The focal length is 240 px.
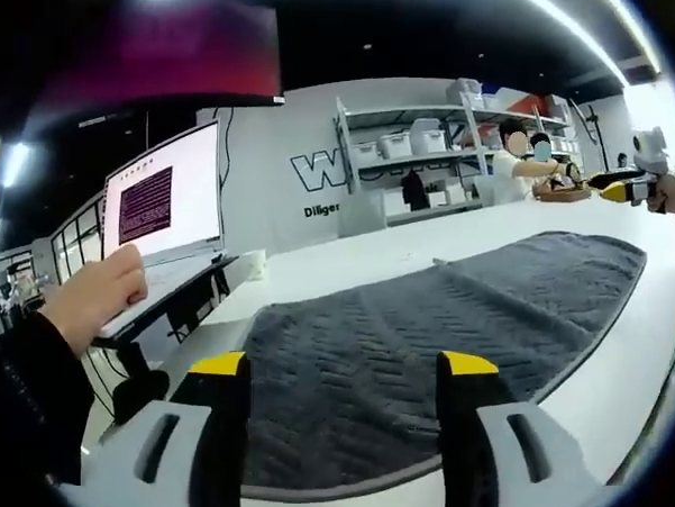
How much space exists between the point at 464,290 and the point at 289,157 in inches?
108.02

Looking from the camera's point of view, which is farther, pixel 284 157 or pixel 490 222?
pixel 284 157

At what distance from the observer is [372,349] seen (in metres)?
0.23

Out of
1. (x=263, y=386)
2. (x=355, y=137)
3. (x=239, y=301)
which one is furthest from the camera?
(x=355, y=137)

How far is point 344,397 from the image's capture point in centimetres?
17.2

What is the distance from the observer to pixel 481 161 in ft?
6.90

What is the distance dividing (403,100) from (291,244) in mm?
2423

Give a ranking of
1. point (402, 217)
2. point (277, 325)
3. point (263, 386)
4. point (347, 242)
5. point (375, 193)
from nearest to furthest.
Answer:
point (263, 386), point (277, 325), point (347, 242), point (375, 193), point (402, 217)

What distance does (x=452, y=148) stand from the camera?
219.3 centimetres

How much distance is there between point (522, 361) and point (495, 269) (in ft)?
0.76

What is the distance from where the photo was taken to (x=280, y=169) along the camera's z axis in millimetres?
2653

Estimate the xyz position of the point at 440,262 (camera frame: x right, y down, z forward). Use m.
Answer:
(0.207, 0.018, 0.447)

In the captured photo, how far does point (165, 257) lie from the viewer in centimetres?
32.5

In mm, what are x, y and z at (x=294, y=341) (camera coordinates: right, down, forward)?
(-53, 109, 280)

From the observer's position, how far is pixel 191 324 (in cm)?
43.6

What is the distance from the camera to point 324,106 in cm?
260.1

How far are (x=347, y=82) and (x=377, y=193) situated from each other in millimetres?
1865

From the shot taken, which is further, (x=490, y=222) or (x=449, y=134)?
(x=449, y=134)

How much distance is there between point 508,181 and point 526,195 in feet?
0.51

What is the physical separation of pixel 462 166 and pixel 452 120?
2.200ft

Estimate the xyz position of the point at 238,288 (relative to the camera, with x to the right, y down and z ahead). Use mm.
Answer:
(-277, 98, 624)

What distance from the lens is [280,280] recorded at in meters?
0.62

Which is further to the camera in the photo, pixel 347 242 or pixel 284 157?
pixel 284 157
